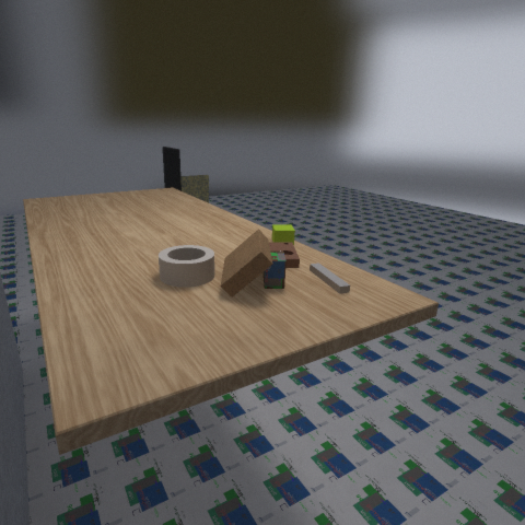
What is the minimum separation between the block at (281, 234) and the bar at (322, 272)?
169 mm
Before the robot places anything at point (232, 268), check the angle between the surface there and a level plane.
43°
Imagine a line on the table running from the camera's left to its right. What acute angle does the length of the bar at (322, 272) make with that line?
69°
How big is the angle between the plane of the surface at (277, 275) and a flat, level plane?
90°
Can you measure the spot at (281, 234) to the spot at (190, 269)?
332 mm
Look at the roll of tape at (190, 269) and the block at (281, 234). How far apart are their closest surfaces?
232 mm
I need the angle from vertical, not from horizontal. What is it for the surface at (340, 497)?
90°
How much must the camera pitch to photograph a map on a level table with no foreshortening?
69°
